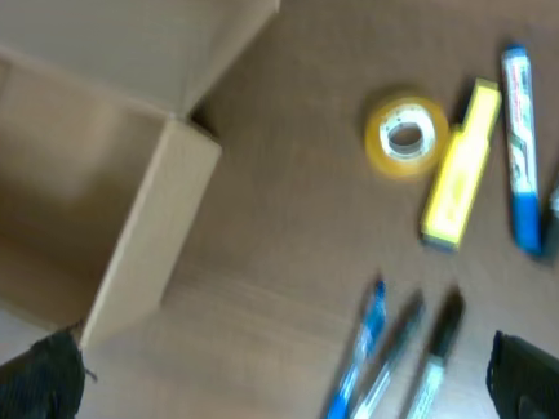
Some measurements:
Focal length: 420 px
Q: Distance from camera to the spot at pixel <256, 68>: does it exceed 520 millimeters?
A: No
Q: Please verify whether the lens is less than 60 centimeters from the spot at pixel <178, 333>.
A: Yes
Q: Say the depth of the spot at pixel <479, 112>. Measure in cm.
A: 28.4 centimeters
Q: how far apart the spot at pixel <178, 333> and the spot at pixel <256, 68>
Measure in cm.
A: 21.1 centimeters
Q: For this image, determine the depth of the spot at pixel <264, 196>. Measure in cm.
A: 31.7 centimeters
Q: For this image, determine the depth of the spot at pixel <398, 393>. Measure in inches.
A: 12.1 inches
